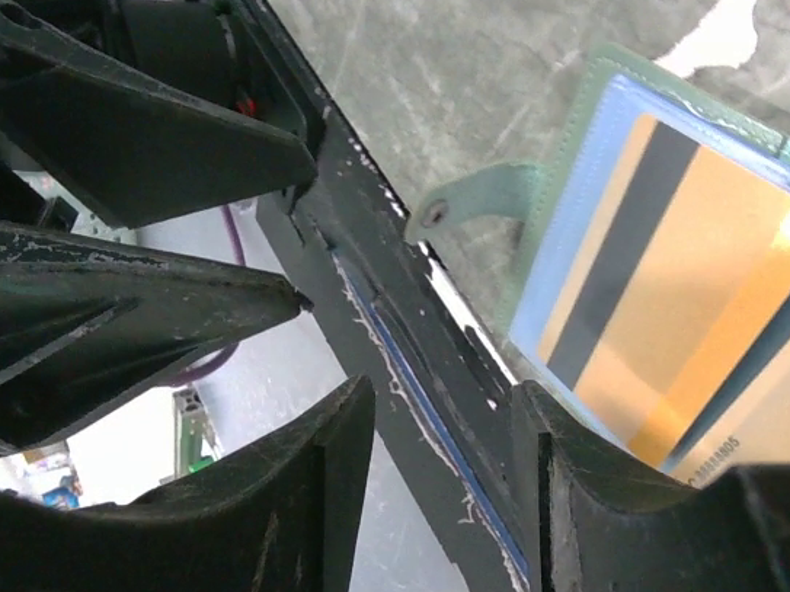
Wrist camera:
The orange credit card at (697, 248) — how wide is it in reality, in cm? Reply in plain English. It measures about 5.3 cm.
